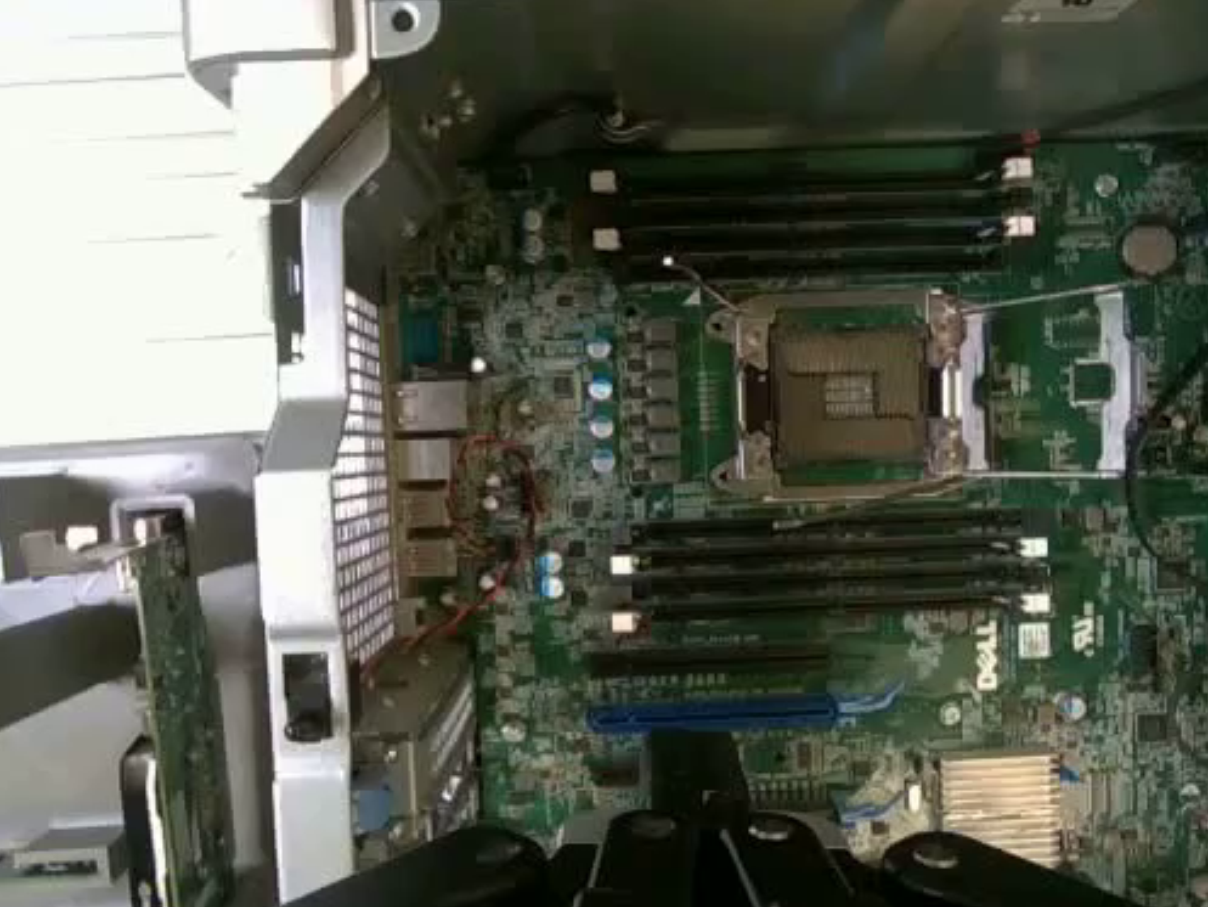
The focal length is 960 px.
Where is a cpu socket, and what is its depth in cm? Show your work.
Position in the image: (851, 404)
Endpoints: (737, 398), (963, 392)
Size in the image = sqrt((963 - 737)**2 + (398 - 392)**2) = 226 px
True size ~ 8.3 cm
Distance from the camera = focal length * true size / size in the image = 960 * 8.3 / 226 = 35.3 cm
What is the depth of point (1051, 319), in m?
0.359
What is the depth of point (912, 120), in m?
0.333
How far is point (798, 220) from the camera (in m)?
0.356
